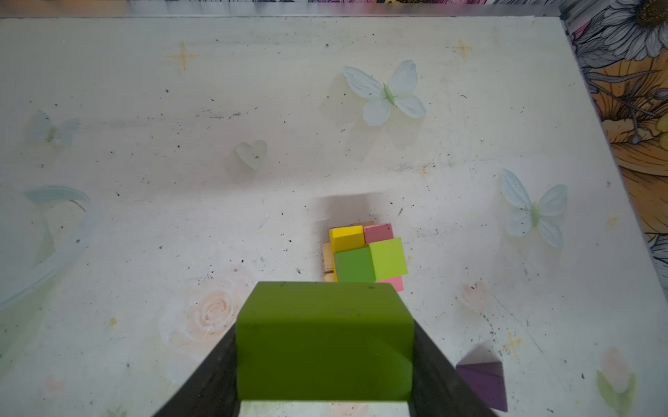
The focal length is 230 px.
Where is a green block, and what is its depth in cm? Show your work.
Location: (325, 336)
Edges: (235, 341), (413, 342)
Size in pixels = sqrt((413 - 235)**2 + (342 - 341)**2) = 178 px
Real size ~ 6.1 cm
Distance = focal length * real size / size in pixels = 230 * 6.1 / 178 = 7.9 cm
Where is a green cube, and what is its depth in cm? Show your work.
Location: (353, 262)
Edges: (335, 269), (372, 263)
Size in pixels = sqrt((372 - 335)**2 + (269 - 263)**2) = 37 px
Real size ~ 3.1 cm
Distance = focal length * real size / size in pixels = 230 * 3.1 / 37 = 19.3 cm
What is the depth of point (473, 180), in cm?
30.1
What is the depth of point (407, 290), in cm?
26.0
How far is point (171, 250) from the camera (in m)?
0.23
